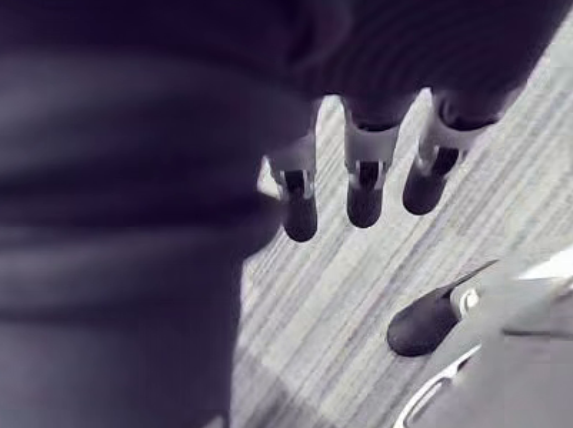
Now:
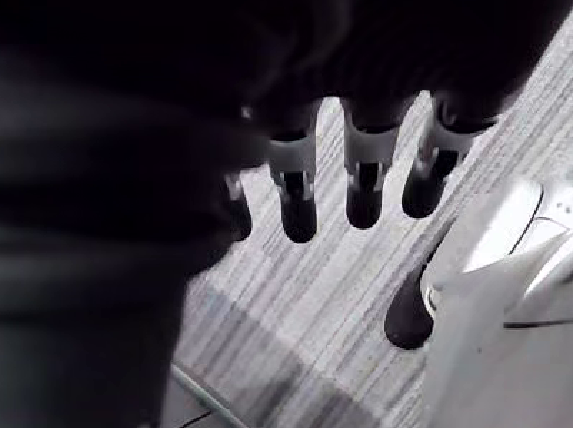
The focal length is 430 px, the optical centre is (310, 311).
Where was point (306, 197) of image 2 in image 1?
on the gripper
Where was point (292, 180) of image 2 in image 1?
on the gripper
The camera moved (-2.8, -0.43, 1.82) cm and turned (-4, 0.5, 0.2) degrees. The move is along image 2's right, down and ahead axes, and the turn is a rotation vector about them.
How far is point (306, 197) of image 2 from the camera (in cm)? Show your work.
In image 1: it moves with the camera, so can't triangulate
Depth ≈ 17.0 cm
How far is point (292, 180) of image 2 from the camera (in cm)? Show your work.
In image 1: it moves with the camera, so can't triangulate
Depth ≈ 15.4 cm
